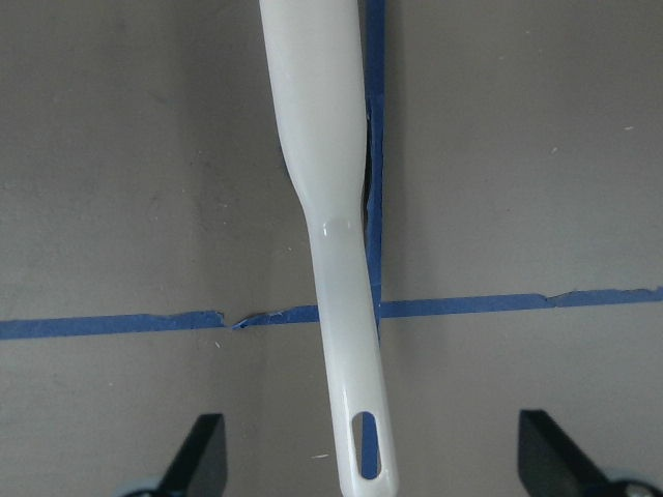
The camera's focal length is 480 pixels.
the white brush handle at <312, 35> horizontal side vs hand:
Left.
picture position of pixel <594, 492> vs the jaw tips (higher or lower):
Lower.
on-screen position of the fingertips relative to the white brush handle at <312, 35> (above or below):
Below.
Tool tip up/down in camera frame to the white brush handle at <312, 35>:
Up.
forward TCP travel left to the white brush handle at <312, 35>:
4.1 cm.
